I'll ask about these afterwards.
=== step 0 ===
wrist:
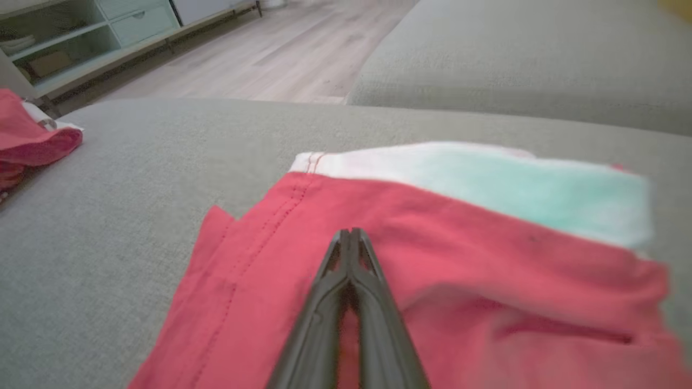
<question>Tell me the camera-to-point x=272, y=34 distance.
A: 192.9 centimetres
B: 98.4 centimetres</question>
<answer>A</answer>
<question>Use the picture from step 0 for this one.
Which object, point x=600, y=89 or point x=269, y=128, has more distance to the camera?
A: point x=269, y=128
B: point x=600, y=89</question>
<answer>B</answer>
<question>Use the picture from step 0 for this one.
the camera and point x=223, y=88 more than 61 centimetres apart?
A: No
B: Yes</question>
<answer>B</answer>
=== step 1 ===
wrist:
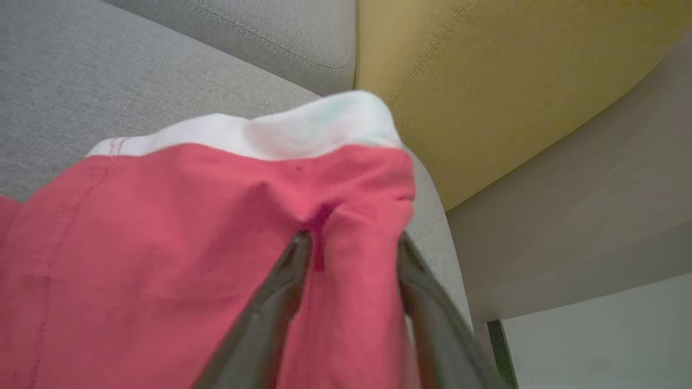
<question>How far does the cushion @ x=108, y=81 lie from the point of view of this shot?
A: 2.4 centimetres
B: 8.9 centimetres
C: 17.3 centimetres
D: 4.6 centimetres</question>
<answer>C</answer>
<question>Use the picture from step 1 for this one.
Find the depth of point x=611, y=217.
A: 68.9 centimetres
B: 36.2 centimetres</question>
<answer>B</answer>
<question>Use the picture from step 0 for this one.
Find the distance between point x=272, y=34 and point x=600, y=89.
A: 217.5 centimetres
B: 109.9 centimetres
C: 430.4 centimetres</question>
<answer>A</answer>
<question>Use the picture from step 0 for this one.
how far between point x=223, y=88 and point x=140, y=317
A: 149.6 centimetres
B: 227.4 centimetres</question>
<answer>A</answer>
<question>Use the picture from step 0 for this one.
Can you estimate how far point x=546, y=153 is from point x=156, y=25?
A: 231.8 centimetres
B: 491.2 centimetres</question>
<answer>A</answer>
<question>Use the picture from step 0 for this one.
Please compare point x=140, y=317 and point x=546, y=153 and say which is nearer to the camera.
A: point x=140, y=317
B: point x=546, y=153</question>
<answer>A</answer>
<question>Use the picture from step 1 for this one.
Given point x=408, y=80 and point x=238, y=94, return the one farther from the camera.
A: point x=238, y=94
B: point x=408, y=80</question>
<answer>B</answer>
